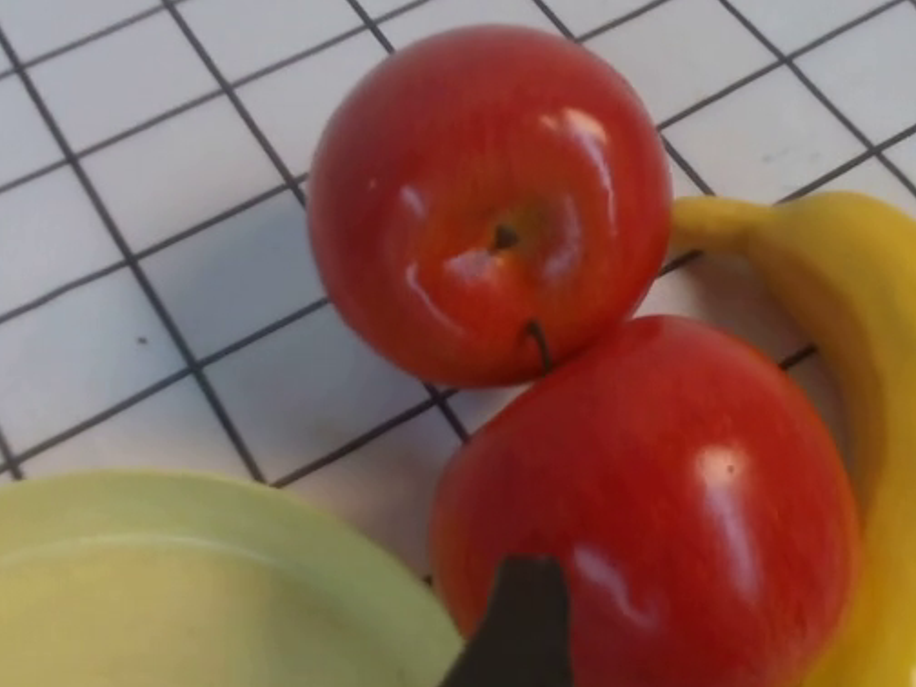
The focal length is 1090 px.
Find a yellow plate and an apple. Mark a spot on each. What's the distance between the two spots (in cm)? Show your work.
Yellow plate: pixel (146, 651), depth ≈ 25.2 cm
Apple: pixel (489, 209), depth ≈ 20.4 cm
Offset in the image plane ≈ 12.1 cm
Depth offset = 25.2 − 20.4 = 4.8 cm
Total distance = √(offset in the image plane² + depth offset²) = √(12.1² + 4.8²) = 13.0 cm
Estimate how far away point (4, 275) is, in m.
0.31
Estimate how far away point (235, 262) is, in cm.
30.7
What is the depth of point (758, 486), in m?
0.19
